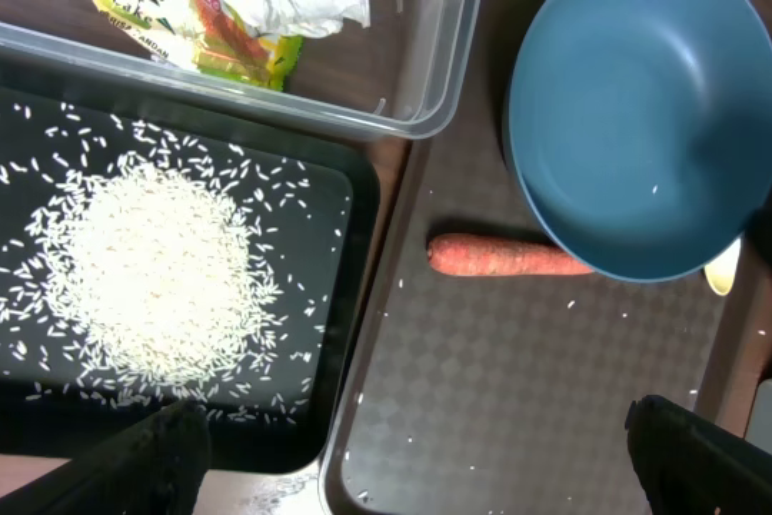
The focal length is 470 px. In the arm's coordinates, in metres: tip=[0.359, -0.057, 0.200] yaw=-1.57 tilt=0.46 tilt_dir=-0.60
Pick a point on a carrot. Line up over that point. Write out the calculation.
Carrot: at (463, 255)
Spot straight below the gripper: (325, 285)
Gap right in the picture: about 0.081 m
Gap up in the picture: about 0.020 m
Picture right, in the arm's axes = (cos(yaw), sin(yaw)) = (cos(-1.57), sin(-1.57)) = (0.001, -1.000)
Picture up, in the arm's axes = (-sin(yaw), cos(yaw)) = (1.000, 0.001)
Move = gap right * picture right + gap up * picture up = 0.081 * (0.001, -1.000) + 0.020 * (1.000, 0.001) = (0.020, -0.081) m
Target = tip + move = (0.359, -0.057) + (0.020, -0.081) = (0.379, -0.138) m
Distance to move = sqrt(0.020^2 + (-0.081)^2) = 0.083 m
Already lined up (within 0.02 m)? 0.083 >= 0.02, so no
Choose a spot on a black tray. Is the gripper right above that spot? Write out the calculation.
Black tray: at (57, 427)
Spot straight below the gripper: (325, 285)
Gap right in the picture: about -0.148 m
Gap up in the picture: about -0.074 m
Picture right, in the arm's axes = (cos(yaw), sin(yaw)) = (cos(-1.57), sin(-1.57)) = (0.001, -1.000)
Picture up, in the arm's axes = (-sin(yaw), cos(yaw)) = (1.000, 0.001)
Move = gap right * picture right + gap up * picture up = -0.148 * (0.001, -1.000) + (-0.074) * (1.000, 0.001) = (-0.074, 0.148) m
Target = tip + move = (0.359, -0.057) + (-0.074, 0.148) = (0.285, 0.091) m
Distance to move = sqrt((-0.074)^2 + 0.148^2) = 0.165 m
Lined up (within 0.02 m)? 0.165 >= 0.02, so no
